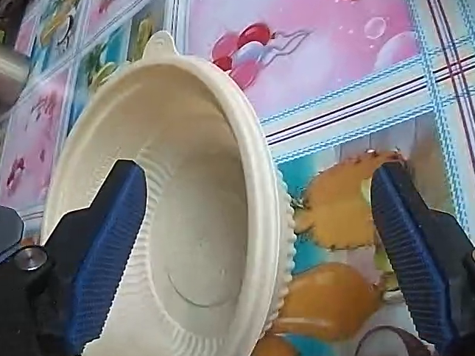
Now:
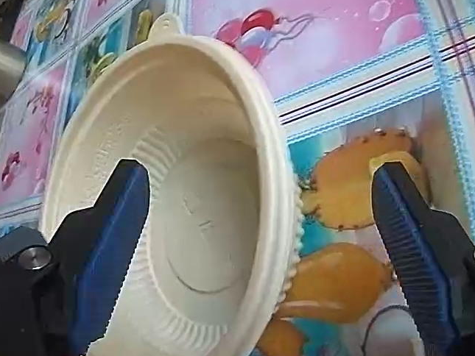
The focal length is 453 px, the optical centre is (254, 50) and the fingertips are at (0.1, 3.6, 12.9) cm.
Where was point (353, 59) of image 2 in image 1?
[347, 78]
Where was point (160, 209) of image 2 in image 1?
[157, 221]
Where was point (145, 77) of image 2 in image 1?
[139, 94]
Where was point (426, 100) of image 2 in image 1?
[418, 122]
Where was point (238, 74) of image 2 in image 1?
[226, 97]
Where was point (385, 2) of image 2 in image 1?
[380, 19]
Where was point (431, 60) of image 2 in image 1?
[425, 81]
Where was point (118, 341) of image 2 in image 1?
[116, 350]
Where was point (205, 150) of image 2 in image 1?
[201, 164]
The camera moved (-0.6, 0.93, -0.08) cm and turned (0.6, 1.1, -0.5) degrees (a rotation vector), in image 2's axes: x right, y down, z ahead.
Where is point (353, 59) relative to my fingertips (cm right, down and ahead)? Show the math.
In image 1: (347, 78)
Lens distortion: small
Corrected for the turn = (347, 78) rotated by (-0.6, -1.1, 0.5) degrees = (338, 83)
Disparity in y = 83 - 59 = 24 px
Pixels from centre = 83 - 50 = 33 px
Depth = (focal length * move down - pixels from centre * move ahead) / disparity = (453 * 0.93 - 33 * (-0.08)) / 24 = (421.29 - (-2.64)) / 24 = 423.93 / 24 = 17.7 cm
Right of the camera = (x - centre x) * depth / focal length = (353 - 254) * 17.7 / 453 = 3.9 cm
Down from the camera = (y - centre y) * depth / focal length = (59 - 50) * 17.7 / 453 = 0.4 cm
Offset = (right, down, depth) - fingertips = (3.9, 0.4, 17.7) - (0.1, 3.6, 12.9) = (3.8, -3.2, 4.8) cm
Would closing now pinch that exact spot? no
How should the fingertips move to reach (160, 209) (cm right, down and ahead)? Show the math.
In image 1: (157, 221)
Lens distortion: too large to triangulate
Estimated depth: about 21.4 cm
Right of the camera: about -4.7 cm
Down from the camera: about 8.0 cm
Offset = (right, down, depth) - fingertips = (-4.7, 8.0, 21.4) - (0.1, 3.6, 12.9) = (-4.8, 4.4, 8.5) cm
Would closing now pinch that exact spot? no
